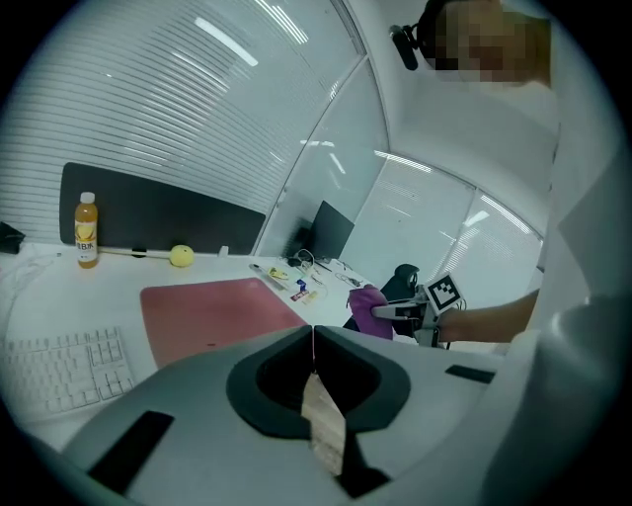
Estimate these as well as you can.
[request] For this image, determine the depth of the point at (443, 260). (Unit: cm) A rough figure will do.
[reply] 133 centimetres
[request] i need the depth for the point at (235, 263)
(Unit: cm) A rough figure will do.
[reply] 65 centimetres
[request] Give the depth of the point at (205, 257) relative to the camera. (Unit: cm) A rough figure will do.
[reply] 56 centimetres
